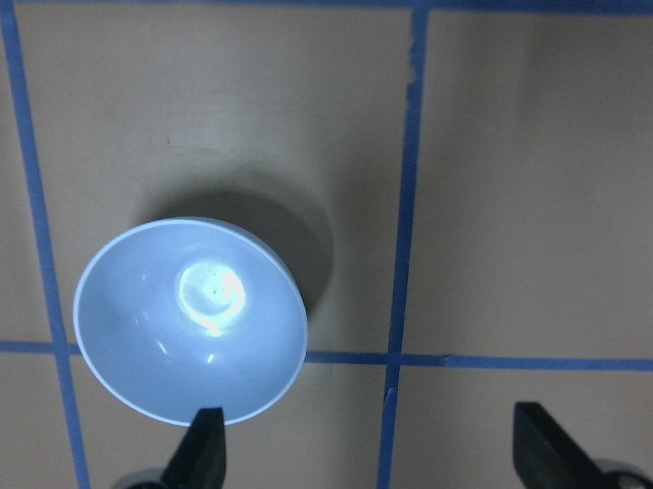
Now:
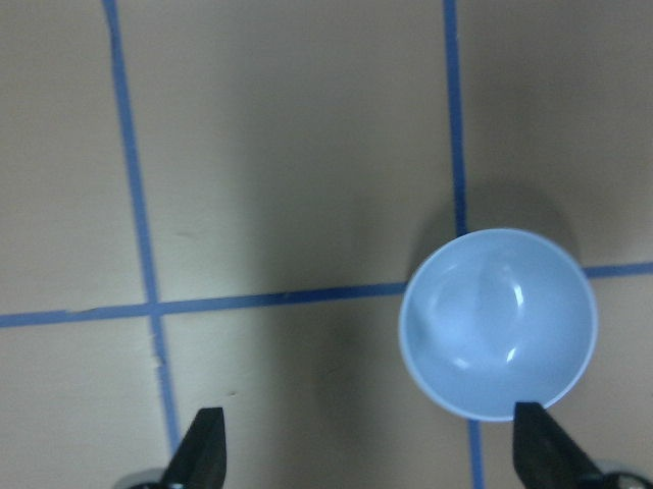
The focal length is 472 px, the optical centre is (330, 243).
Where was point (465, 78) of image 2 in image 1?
out of view
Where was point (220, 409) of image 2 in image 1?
on the gripper
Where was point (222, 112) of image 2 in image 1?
out of view
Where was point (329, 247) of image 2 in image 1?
out of view
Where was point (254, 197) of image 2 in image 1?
out of view
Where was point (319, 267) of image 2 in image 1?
out of view
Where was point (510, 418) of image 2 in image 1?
on the gripper
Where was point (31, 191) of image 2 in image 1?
out of view
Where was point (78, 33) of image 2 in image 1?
out of view
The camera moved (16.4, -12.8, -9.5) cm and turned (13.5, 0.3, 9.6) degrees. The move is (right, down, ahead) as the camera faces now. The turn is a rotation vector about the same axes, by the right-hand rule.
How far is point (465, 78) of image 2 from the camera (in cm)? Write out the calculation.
Same point in image 1: out of view, so can't triangulate
Depth ≈ 36.0 cm
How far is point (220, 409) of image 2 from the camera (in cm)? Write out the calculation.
Same point in image 1: it moves with the camera, so can't triangulate
Depth ≈ 14.3 cm
